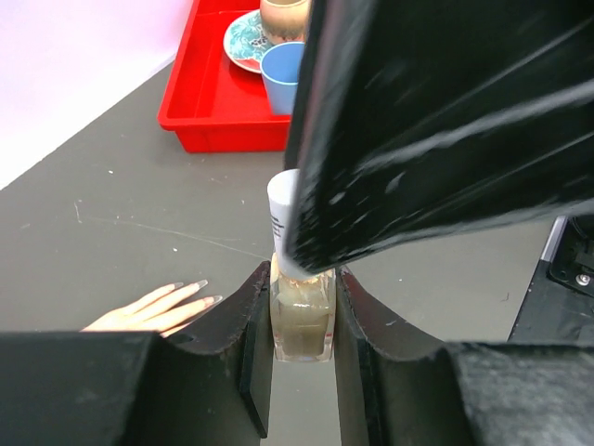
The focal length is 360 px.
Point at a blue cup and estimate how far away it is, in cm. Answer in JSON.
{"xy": [281, 60], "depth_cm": 50.2}
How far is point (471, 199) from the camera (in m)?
0.072
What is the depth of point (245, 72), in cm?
66.9
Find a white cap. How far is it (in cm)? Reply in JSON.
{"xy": [283, 183], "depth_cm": 9.6}
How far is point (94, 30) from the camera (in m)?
0.595
